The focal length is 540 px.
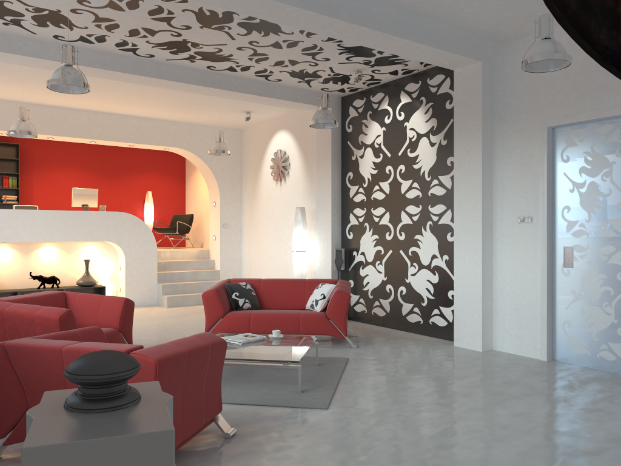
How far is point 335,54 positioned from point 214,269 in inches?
233

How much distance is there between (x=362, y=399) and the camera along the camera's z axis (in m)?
4.37

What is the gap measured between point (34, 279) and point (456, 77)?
7.49 m

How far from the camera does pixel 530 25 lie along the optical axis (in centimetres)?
556

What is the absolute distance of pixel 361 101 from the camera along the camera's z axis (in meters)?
8.12

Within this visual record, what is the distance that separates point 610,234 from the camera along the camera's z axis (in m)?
5.25

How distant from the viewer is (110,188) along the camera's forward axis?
495 inches

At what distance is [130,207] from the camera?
12842 millimetres

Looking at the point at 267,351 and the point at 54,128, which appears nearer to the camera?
the point at 267,351

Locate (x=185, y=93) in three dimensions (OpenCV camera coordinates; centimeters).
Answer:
(-192, -215, 826)

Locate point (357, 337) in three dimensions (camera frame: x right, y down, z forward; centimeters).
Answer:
(61, 135, 695)

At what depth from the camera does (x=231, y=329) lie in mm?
6389

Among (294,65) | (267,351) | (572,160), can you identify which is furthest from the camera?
(294,65)

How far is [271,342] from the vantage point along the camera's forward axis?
5.21 metres

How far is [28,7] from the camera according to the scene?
5.13 meters

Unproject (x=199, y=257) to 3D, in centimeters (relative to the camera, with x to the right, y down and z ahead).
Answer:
(-230, 51, 1119)

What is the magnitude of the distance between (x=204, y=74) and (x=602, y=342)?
5.66 metres

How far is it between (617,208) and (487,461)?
3202 millimetres

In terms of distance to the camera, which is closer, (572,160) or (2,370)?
(2,370)

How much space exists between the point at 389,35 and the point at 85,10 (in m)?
2.96

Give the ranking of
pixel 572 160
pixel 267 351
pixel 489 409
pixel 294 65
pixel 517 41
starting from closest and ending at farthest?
pixel 489 409
pixel 267 351
pixel 572 160
pixel 517 41
pixel 294 65

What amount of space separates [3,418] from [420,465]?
95.8 inches

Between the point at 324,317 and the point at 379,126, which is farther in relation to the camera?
the point at 379,126
